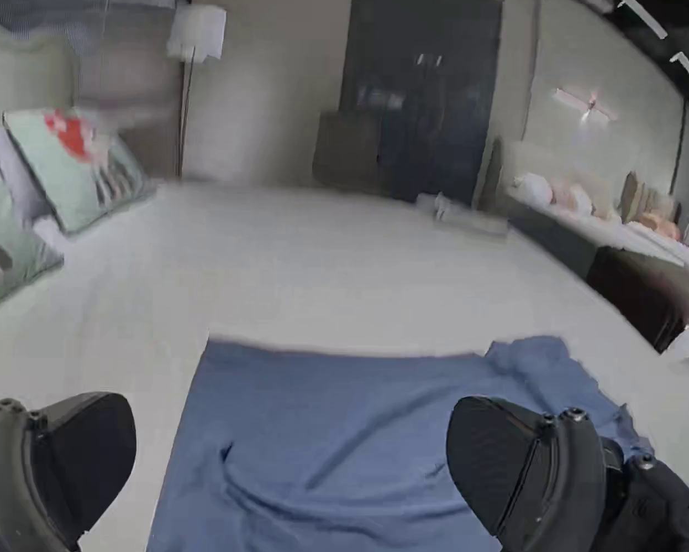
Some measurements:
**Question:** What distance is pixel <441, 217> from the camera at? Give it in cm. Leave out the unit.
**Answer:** 105

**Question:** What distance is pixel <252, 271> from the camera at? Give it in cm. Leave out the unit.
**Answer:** 59

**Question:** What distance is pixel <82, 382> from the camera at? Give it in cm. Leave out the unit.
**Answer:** 27

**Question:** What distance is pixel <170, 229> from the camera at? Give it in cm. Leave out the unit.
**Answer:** 69

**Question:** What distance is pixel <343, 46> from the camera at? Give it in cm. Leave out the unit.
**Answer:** 216

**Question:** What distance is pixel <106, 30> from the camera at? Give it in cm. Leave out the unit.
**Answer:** 95

